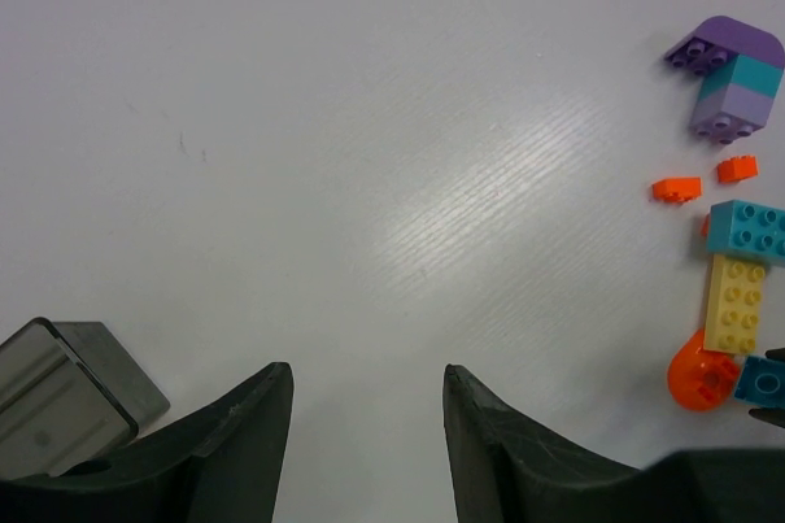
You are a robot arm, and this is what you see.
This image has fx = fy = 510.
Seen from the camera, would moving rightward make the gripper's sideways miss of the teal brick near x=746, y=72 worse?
no
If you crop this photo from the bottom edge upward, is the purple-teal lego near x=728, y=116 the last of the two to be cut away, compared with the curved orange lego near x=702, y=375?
yes
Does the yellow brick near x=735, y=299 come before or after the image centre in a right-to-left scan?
before
